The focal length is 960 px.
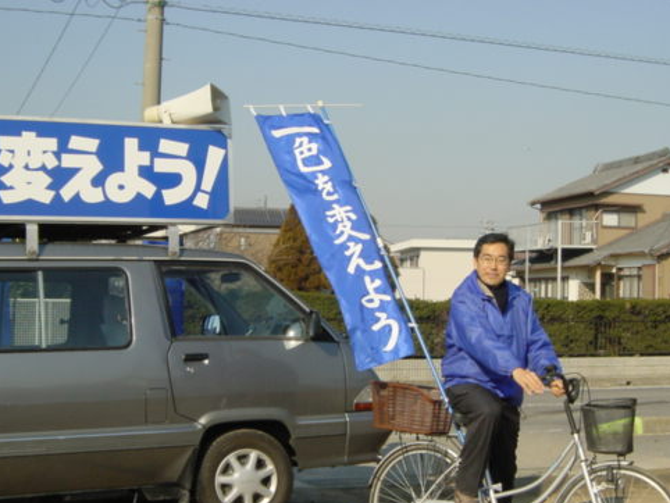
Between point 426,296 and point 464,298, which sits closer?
point 464,298

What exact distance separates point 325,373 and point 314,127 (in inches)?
68.2

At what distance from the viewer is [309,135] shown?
656cm

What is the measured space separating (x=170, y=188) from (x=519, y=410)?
292 centimetres

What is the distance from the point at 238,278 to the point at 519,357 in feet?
7.97

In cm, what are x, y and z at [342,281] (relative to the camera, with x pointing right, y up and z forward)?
(5, -20, 624)

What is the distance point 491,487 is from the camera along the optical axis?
5250mm

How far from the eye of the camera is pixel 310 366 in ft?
22.2

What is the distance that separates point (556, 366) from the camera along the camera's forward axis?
522 centimetres

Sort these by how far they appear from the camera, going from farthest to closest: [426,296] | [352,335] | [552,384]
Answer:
1. [426,296]
2. [352,335]
3. [552,384]

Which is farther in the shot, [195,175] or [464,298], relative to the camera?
[195,175]

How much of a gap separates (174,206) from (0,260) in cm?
122

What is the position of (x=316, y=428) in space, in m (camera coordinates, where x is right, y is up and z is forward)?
(-0.13, -1.24, 6.70)

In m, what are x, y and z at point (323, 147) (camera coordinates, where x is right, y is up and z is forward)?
(-0.08, 0.70, 6.54)

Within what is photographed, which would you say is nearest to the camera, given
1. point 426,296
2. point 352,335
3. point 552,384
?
point 552,384

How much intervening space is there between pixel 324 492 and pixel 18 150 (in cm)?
372

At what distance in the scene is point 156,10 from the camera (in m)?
12.7

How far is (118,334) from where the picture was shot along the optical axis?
6447mm

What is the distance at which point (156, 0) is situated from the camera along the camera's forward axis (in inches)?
501

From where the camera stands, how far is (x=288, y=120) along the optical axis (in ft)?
21.7

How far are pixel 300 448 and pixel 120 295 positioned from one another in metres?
1.63

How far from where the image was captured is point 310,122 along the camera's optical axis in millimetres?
6598

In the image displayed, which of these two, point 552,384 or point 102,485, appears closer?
point 552,384
